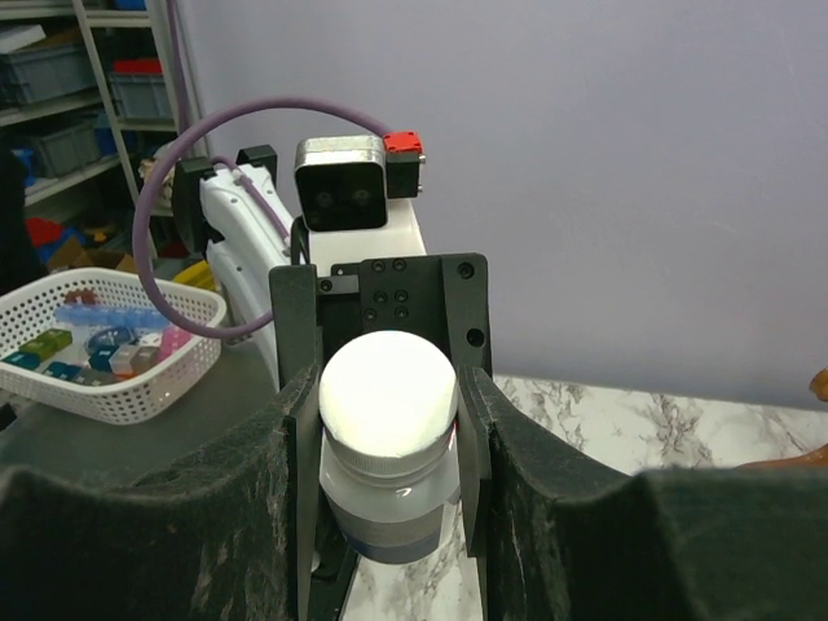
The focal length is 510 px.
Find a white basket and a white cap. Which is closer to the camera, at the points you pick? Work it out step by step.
White basket: at (131, 401), depth ≈ 62.1 cm
White cap: at (390, 384), depth ≈ 13.8 cm
Depths: 13.8 < 62.1
Closer: white cap
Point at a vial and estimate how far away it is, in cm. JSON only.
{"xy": [390, 475], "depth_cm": 13.4}
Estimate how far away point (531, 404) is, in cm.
69.0
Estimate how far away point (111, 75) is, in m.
1.948
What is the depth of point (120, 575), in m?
0.042
